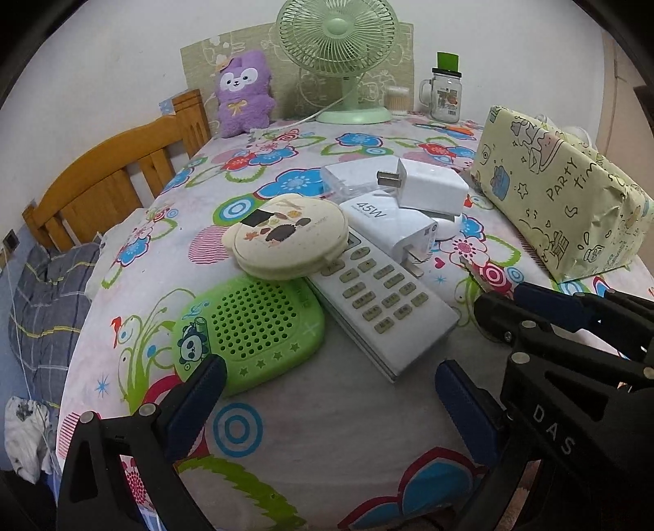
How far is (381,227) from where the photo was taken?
0.15 m

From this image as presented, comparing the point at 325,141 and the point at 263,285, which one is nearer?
the point at 263,285

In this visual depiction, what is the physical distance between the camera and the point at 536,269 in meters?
0.15

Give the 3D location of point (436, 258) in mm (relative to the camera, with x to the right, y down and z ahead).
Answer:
(75, -19, 166)

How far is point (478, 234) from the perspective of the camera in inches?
7.14

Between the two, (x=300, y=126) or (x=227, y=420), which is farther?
(x=300, y=126)

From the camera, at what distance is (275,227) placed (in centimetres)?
15.4

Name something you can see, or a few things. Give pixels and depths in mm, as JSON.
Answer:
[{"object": "green speaker", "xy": [251, 326], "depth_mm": 133}, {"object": "round cream case", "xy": [287, 240], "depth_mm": 144}, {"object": "white remote", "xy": [381, 304], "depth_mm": 121}]

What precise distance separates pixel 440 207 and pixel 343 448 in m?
0.16

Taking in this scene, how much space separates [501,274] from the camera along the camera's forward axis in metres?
0.15

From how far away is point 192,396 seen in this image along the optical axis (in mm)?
76

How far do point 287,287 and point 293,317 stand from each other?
0.074ft

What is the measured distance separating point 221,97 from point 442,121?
0.52m

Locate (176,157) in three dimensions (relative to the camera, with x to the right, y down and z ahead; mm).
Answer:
(-437, -364, 551)

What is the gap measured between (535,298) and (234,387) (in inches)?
6.83

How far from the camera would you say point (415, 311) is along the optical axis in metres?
0.12

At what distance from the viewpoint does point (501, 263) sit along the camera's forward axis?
15.8 cm

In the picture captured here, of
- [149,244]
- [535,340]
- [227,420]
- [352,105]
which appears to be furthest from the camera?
[352,105]
